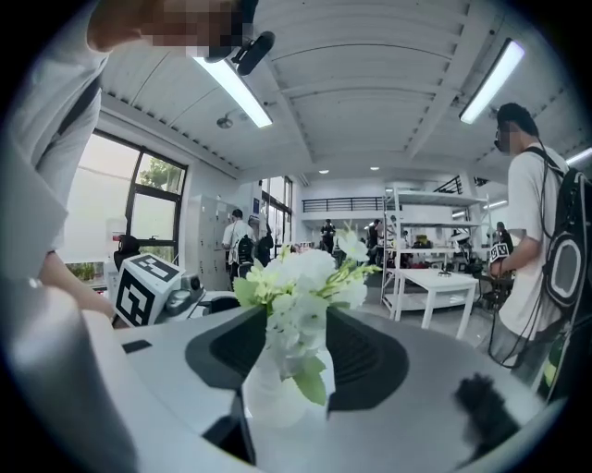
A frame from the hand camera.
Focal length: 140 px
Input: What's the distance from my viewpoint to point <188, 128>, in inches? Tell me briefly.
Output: The camera sees point <188, 128> at a depth of 62.9 in.
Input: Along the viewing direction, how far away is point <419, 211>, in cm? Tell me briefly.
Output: Seen from the camera, point <419, 211> lies at a depth of 382.1 cm.
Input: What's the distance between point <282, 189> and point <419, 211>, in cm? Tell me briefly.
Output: Straight-line distance, point <282, 189> to point <419, 211>: 479.6 cm.
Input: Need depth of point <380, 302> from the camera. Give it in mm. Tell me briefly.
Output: Point <380, 302> lies at roughly 2235 mm from the camera.
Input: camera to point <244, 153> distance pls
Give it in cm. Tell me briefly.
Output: Measured from the camera, point <244, 153> is 255.2 cm away.
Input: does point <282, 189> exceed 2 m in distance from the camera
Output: yep
